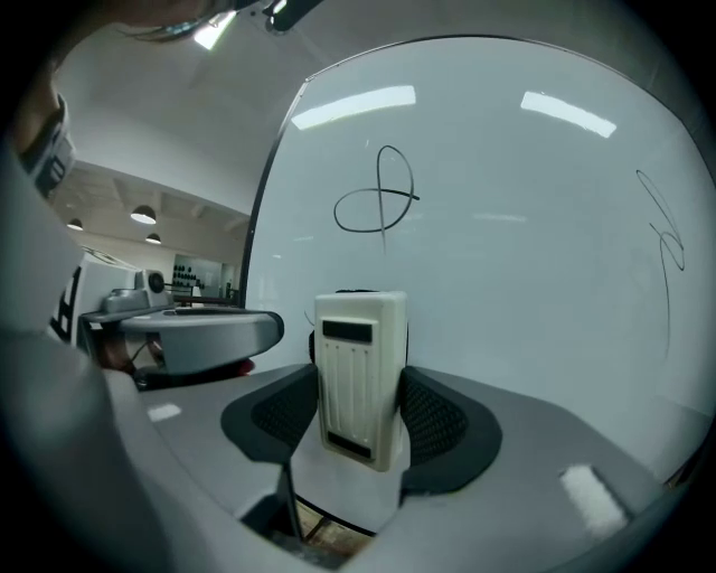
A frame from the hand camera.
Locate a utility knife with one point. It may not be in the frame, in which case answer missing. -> missing
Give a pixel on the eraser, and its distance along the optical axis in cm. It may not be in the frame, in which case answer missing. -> <358, 375>, 8.2 cm
